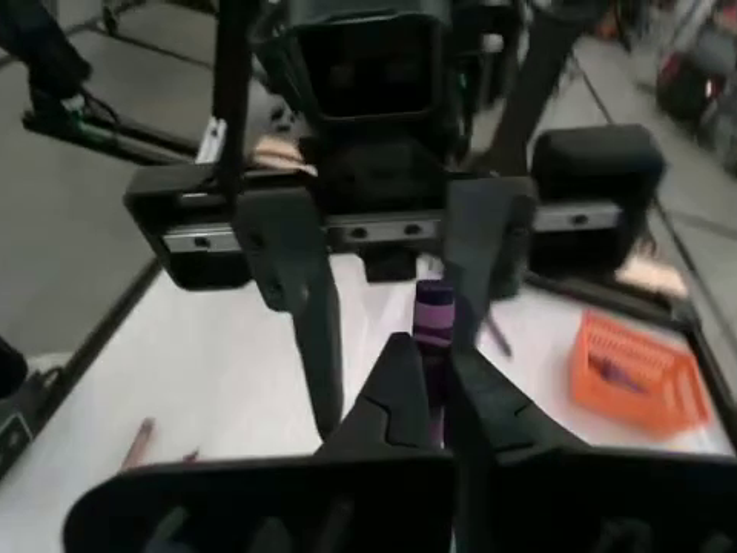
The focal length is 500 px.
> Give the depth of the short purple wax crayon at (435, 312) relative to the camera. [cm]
It's roughly 10.6 centimetres from the lens.
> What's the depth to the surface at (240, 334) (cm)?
54.4 centimetres.
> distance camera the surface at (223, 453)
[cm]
About 44.2 centimetres from the camera.
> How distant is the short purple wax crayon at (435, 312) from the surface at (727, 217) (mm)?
approx 4101 millimetres
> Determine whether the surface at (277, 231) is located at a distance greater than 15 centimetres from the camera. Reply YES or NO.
YES
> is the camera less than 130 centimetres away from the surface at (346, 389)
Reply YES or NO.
YES
